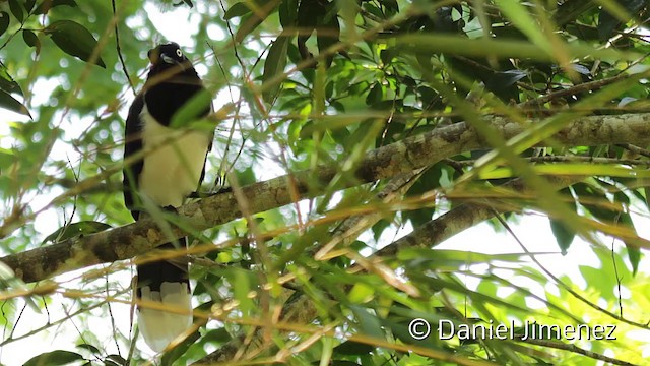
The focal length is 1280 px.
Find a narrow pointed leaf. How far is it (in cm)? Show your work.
Location: (74, 40)
Opposite edges: (50, 24), (105, 64)
Apparent span = sqrt((105 - 50)**2 + (64 - 24)**2) = 68 px
Actual span ~ 7.3 cm
Depth = focal length * actual span / apparent span = 1280 * 7.3 / 68 = 137.4 cm
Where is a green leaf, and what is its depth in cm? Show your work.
Location: (75, 231)
Opposite edges: (43, 239), (111, 226)
Apparent span = sqrt((111 - 43)**2 + (239 - 226)**2) = 69 px
Actual span ~ 7.8 cm
Depth = focal length * actual span / apparent span = 1280 * 7.8 / 69 = 144.7 cm
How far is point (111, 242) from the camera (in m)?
1.345
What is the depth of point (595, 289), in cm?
174.2
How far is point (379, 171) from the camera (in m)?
1.297
